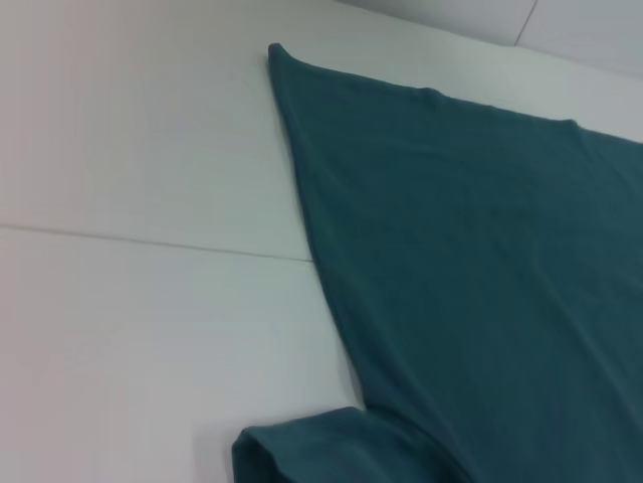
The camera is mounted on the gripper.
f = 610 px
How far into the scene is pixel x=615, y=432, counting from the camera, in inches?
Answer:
13.6in
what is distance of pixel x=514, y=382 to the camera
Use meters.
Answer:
0.352m
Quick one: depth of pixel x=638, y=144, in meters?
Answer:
0.768m
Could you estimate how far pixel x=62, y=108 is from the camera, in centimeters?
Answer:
43.4cm
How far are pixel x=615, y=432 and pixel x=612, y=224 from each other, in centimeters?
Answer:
27.0cm
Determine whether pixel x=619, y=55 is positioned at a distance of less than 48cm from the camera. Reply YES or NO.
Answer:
NO
